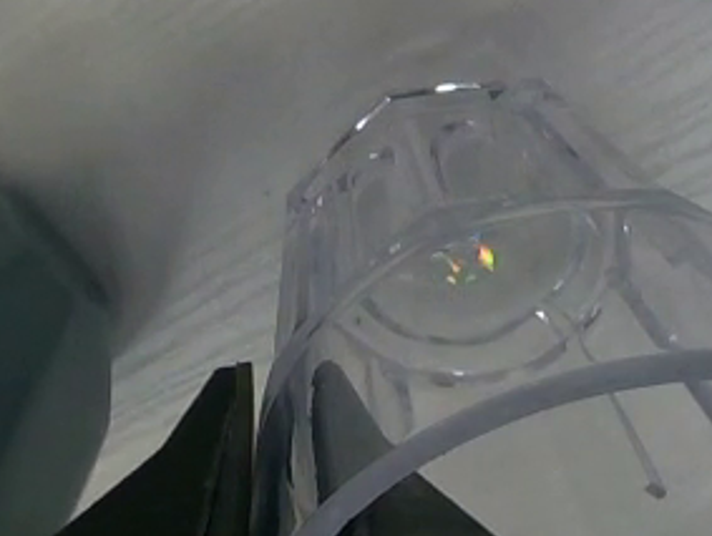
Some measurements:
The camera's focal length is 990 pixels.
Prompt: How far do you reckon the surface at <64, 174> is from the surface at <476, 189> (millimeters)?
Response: 85 millimeters

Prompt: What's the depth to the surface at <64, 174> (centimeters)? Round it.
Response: 20 centimeters

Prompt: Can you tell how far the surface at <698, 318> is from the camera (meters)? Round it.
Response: 0.21 meters

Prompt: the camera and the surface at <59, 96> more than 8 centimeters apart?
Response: yes

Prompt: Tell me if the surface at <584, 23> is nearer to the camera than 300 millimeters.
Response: yes

